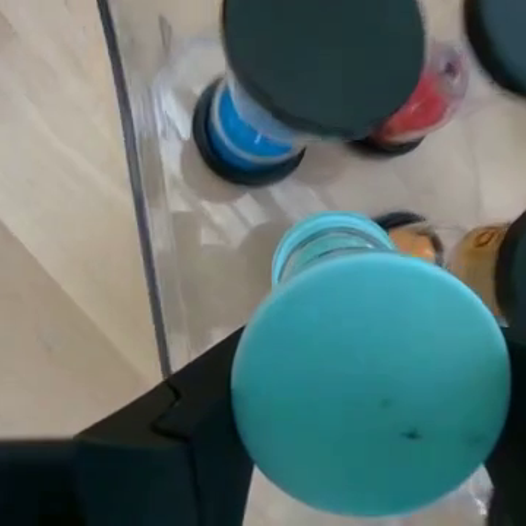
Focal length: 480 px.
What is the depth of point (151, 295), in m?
0.187
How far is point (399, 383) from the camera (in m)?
0.075
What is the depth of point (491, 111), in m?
0.235
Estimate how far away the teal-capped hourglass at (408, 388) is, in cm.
7.8
